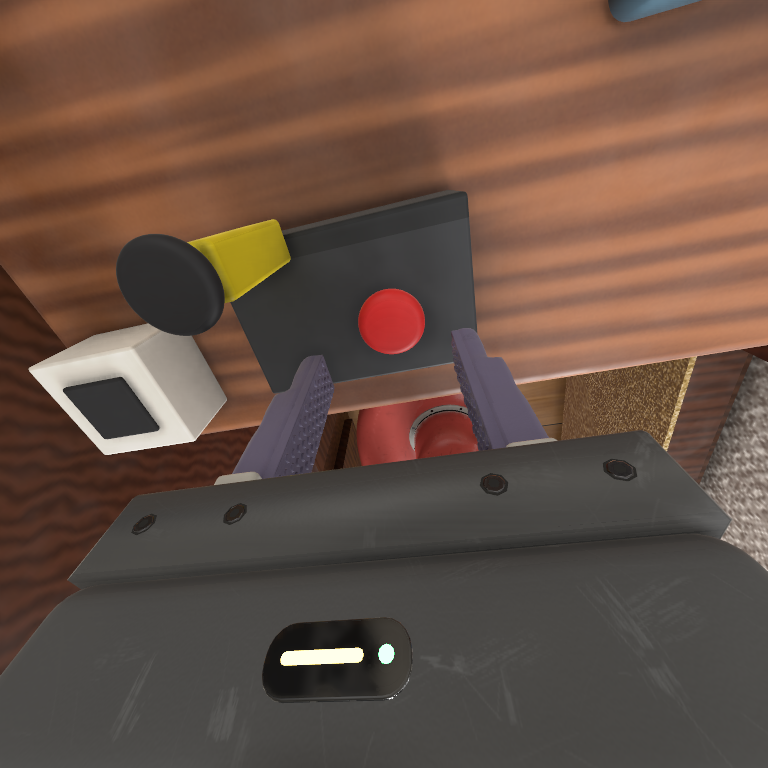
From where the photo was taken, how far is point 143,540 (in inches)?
2.51

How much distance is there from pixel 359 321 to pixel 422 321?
26 millimetres

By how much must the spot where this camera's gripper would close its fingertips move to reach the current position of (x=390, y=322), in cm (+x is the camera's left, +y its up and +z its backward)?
(0.0, 1.4, 2.1)

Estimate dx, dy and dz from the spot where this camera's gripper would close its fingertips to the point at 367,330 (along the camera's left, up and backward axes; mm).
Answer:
(9, 11, 19)

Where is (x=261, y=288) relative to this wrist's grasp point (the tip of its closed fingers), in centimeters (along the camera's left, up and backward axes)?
(6.2, 3.6, -0.5)

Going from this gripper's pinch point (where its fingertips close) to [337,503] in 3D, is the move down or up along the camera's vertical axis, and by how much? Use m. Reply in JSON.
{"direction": "down", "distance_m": 0.033}

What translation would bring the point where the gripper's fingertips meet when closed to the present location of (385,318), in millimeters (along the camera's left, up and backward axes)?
(2, 16, 22)

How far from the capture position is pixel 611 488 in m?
0.052

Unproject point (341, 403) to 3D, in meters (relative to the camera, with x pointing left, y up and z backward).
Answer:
(0.033, -0.015, -0.253)

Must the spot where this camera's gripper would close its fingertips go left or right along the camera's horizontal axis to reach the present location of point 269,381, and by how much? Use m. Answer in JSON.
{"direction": "left", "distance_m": 0.068}

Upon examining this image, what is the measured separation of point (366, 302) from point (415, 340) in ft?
0.084

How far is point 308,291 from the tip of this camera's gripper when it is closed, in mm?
52

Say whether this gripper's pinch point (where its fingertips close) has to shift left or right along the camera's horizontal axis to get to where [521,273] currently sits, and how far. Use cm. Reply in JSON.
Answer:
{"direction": "right", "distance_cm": 8.1}

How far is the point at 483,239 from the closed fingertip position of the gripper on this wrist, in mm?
99

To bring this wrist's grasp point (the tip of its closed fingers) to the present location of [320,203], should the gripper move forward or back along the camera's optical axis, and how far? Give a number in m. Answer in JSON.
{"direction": "forward", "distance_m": 0.029}

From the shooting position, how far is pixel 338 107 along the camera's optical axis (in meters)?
0.159

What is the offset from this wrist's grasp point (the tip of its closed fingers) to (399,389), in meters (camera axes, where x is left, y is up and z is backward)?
(-0.009, -0.015, -0.092)

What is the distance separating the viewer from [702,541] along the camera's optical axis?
4.3 cm

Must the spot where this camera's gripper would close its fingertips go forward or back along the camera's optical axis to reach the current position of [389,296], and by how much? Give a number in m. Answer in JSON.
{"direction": "back", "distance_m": 0.026}

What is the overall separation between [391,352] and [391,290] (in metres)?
0.026
